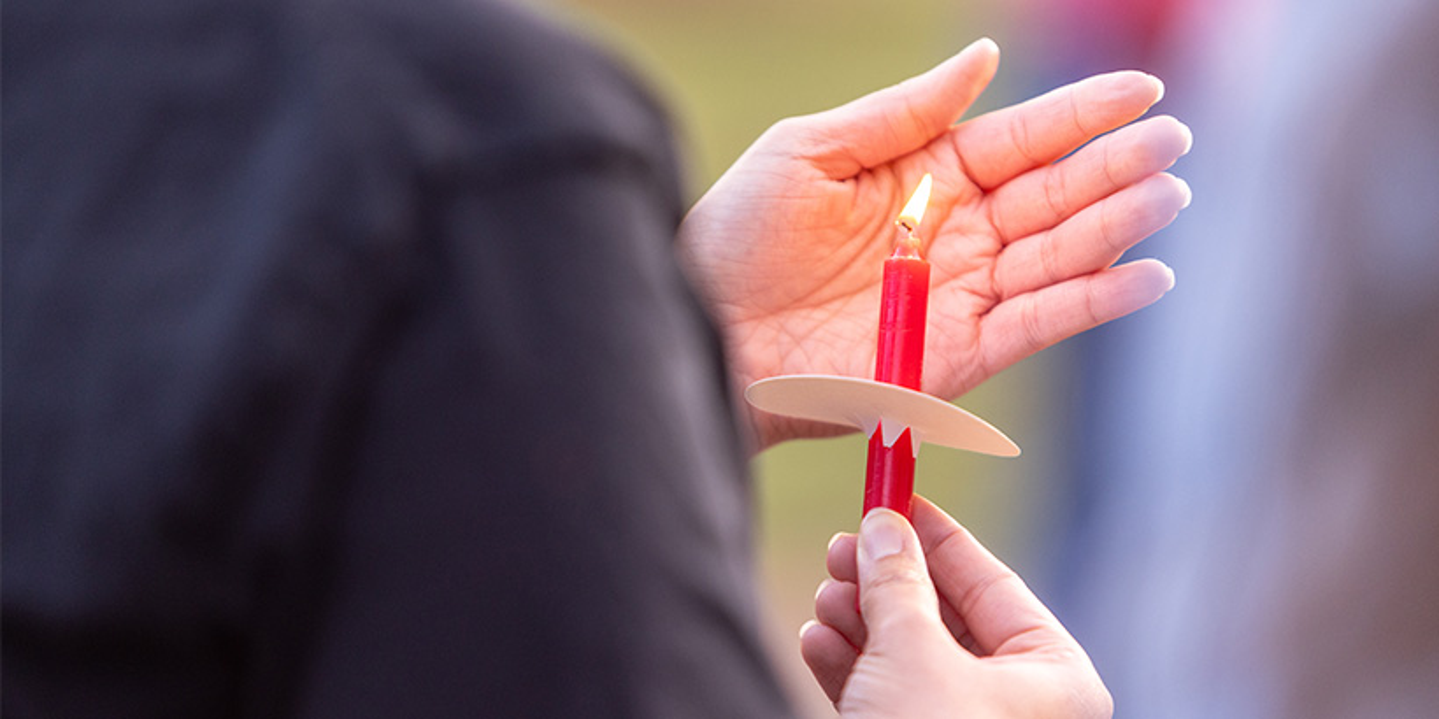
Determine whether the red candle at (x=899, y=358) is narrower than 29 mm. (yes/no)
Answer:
Yes.
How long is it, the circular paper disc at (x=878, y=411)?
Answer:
82 mm.
